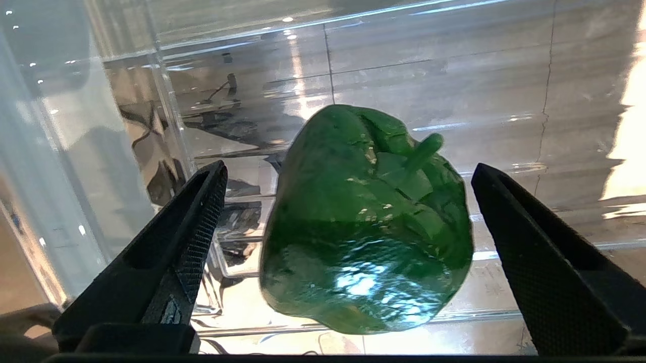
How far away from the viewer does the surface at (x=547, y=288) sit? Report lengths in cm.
Estimated at 7.9 centimeters.
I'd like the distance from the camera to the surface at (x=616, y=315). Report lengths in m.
Looks like 0.062 meters.
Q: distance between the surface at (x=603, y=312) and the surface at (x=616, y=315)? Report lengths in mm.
Best guess: 2 millimeters.
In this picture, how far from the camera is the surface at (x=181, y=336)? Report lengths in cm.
5.7 centimeters, roughly.
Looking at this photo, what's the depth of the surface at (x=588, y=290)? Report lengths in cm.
Approximately 6.7 centimeters.
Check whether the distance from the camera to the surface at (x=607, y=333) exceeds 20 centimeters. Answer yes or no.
No
